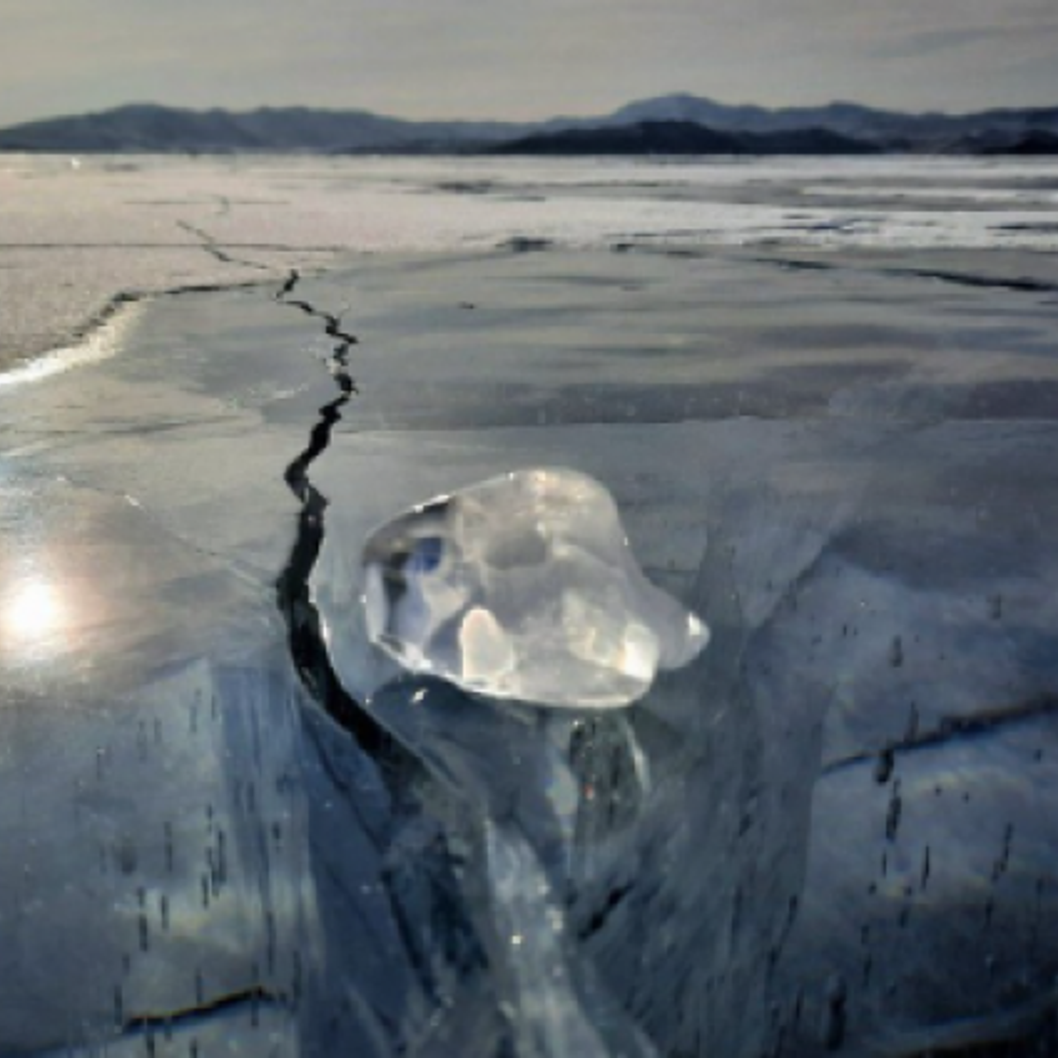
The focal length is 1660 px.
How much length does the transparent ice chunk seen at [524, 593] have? Around 190mm.
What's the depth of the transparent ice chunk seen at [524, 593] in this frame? Around 879mm.
